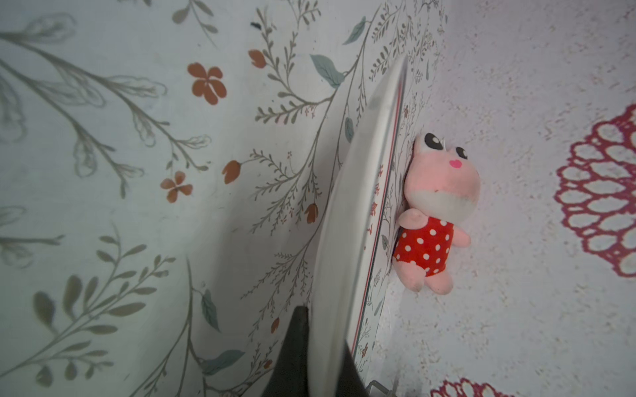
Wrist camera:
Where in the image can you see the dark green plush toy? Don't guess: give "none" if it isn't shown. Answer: none
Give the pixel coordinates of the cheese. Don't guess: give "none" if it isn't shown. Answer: none
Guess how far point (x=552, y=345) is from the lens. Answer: 276 millimetres.
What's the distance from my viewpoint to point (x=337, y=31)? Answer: 162 millimetres.
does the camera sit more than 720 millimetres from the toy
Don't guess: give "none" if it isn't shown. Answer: No.
